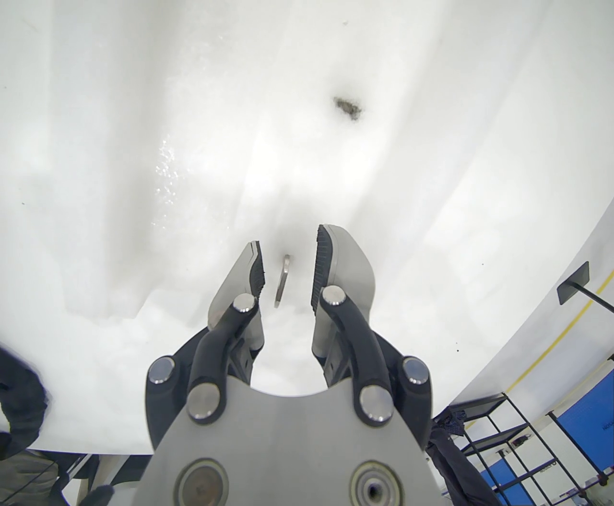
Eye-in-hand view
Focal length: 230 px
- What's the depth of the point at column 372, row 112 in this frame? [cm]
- 11.8cm
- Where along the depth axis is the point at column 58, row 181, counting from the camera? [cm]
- 12.3cm
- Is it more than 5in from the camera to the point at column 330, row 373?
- no
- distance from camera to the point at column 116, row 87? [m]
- 0.107m
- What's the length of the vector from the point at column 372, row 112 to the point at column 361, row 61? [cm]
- 2.4cm
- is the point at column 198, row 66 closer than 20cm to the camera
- yes
